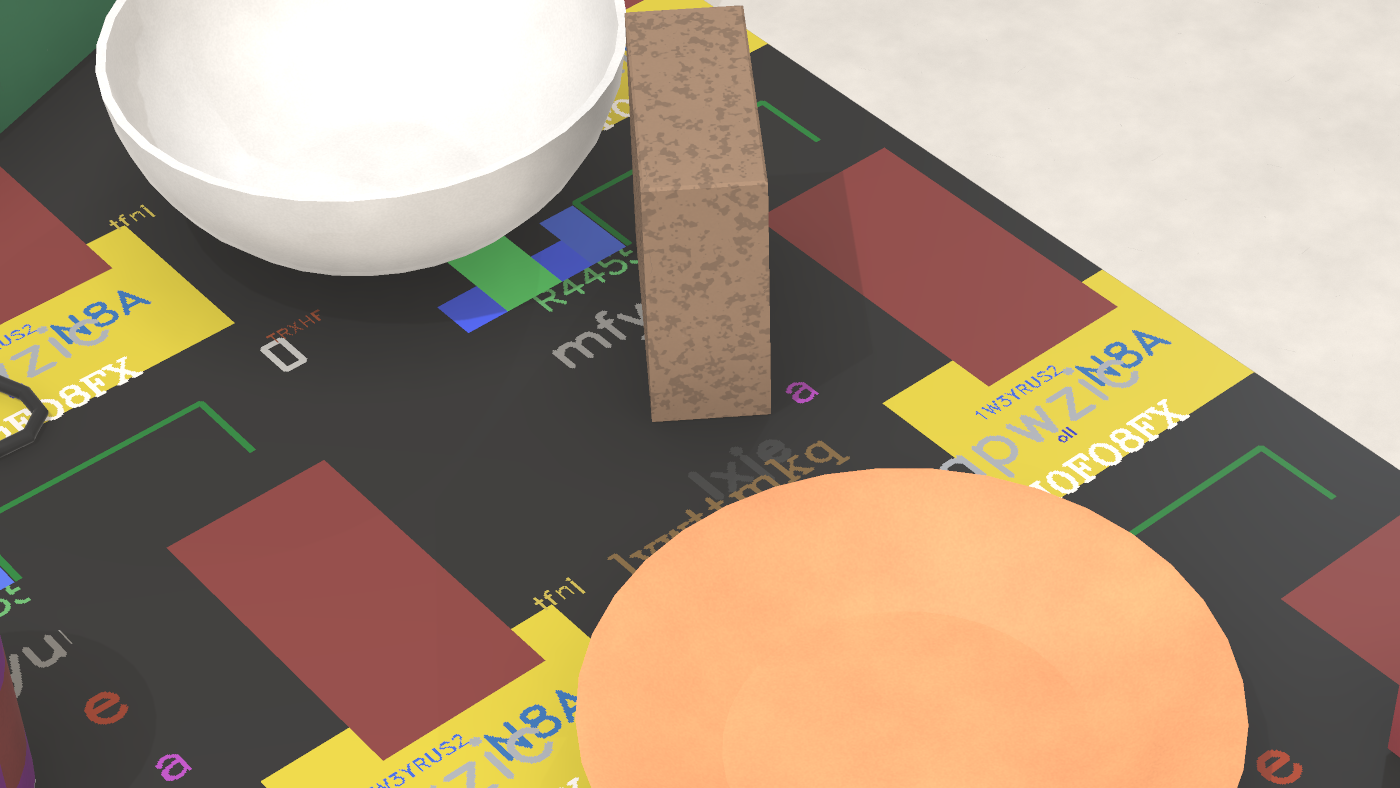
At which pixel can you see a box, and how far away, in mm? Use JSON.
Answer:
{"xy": [699, 213], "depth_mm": 864}

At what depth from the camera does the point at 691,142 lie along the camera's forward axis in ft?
2.861

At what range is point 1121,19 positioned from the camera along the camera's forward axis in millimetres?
2622

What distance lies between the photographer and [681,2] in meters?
1.072

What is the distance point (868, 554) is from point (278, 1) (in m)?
0.300

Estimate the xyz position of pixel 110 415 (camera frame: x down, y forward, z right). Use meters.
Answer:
(0.006, 0.925, -0.175)

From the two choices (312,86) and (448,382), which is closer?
(448,382)

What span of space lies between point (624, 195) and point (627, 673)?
0.729 feet

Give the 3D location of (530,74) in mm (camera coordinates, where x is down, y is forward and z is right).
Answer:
(-104, 1012, -55)

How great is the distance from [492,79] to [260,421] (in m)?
0.161

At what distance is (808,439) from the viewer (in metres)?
0.910

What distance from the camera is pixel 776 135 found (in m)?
1.016

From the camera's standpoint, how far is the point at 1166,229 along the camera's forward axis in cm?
241.8

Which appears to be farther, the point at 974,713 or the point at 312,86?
the point at 312,86

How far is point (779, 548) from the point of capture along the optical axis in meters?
0.856

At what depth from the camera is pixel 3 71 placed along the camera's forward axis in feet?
3.338

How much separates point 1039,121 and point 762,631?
5.646 feet

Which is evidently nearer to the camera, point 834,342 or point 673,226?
point 673,226
